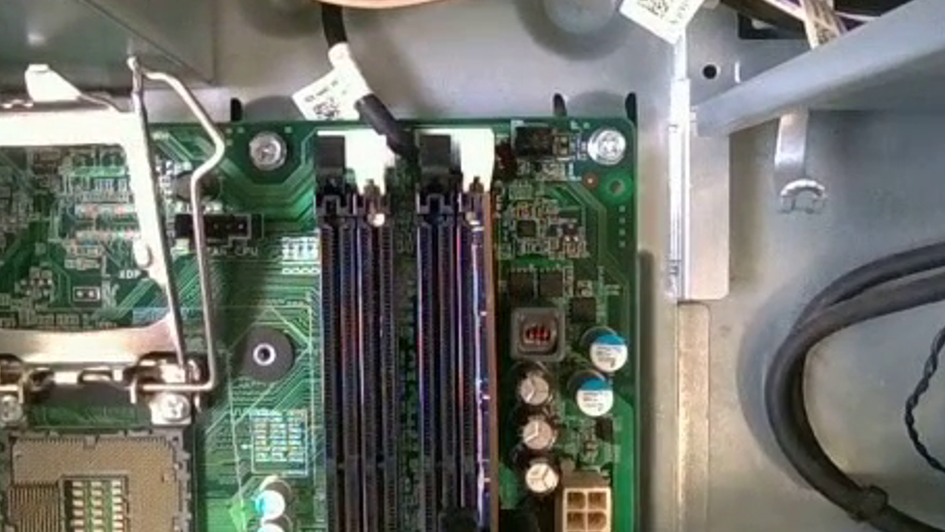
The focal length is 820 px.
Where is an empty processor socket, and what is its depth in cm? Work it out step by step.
Location: (96, 522)
Opposite edges: (5, 527), (190, 523)
Span in pixels = sqrt((190 - 5)**2 + (527 - 523)**2) = 185 px
Actual span ~ 4.1 cm
Depth = focal length * actual span / span in pixels = 820 * 4.1 / 185 = 18.2 cm
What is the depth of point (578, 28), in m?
0.18
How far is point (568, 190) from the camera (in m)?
0.18
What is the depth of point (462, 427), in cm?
16.2
